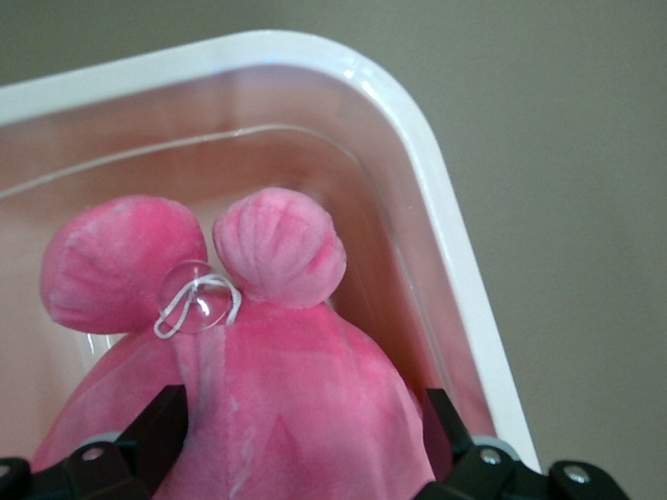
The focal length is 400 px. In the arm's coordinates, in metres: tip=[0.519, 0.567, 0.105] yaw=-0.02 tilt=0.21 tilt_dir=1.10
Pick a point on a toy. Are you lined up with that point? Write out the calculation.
Toy: at (303, 428)
Going straight down, the gripper lands at: (309, 398)
Error right in the picture ≈ -0.003 m
Error up in the picture ≈ -0.005 m
Picture right, in the arm's axes = (cos(yaw), sin(yaw)) = (cos(-0.02), sin(-0.02)) = (1.000, -0.020)
Picture up, in the arm's axes = (-sin(yaw), cos(yaw)) = (0.020, 1.000)
Move = error right × picture right + error up × picture up = -0.003 × (1.000, -0.020) + (-0.005) × (0.020, 1.000) = (-0.003, -0.005) m
Target = tip + move = (0.519, 0.567) + (-0.003, -0.005) = (0.516, 0.562) m
Distance to move = √((-0.003)² + (-0.005)²) = 0.006 m
Lined up (within 0.02 m)? 0.006 < 0.02, so yes
